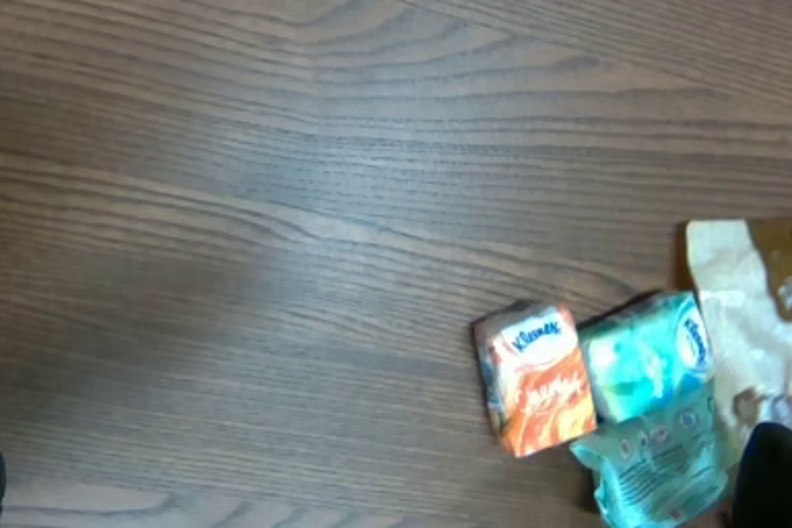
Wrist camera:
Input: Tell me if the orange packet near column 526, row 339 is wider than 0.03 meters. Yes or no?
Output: yes
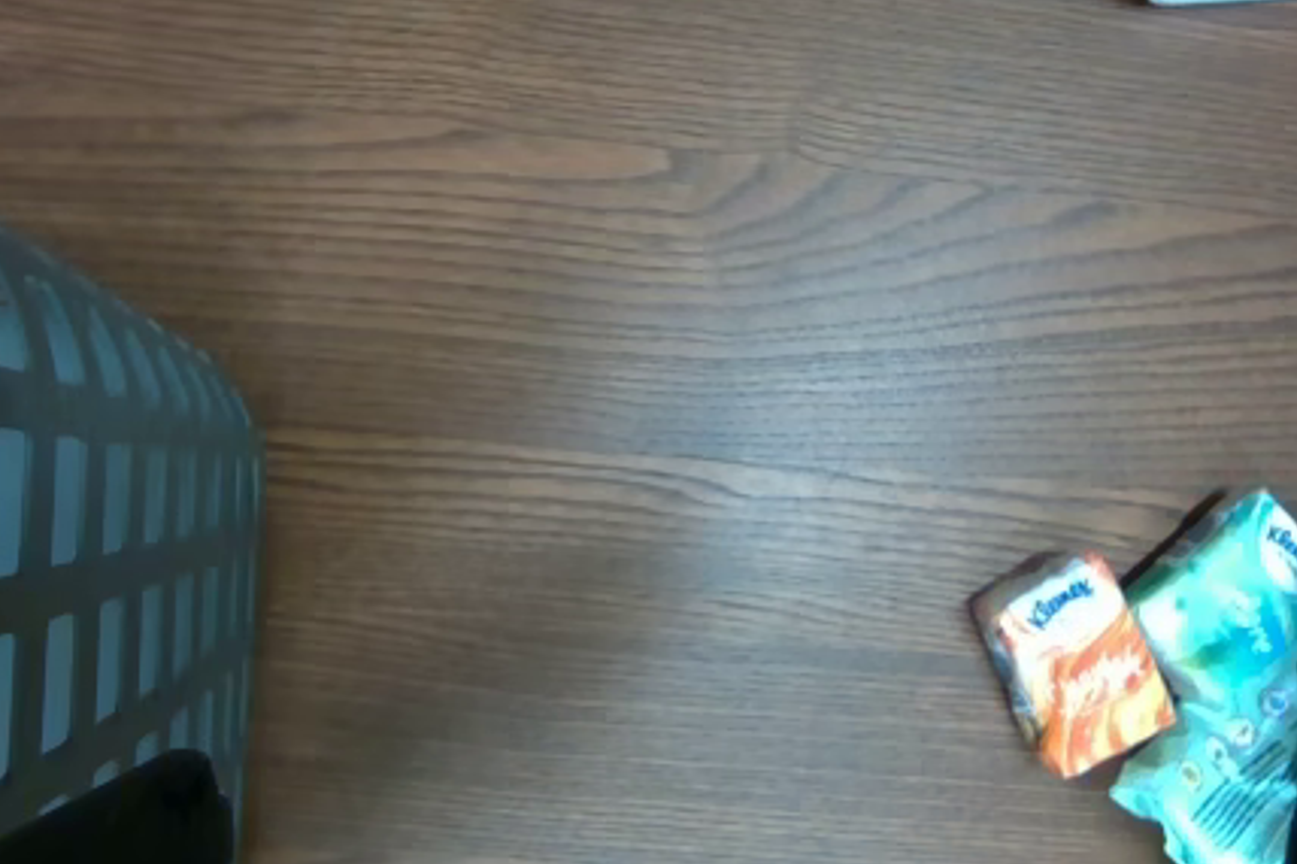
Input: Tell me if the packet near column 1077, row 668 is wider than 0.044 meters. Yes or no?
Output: yes
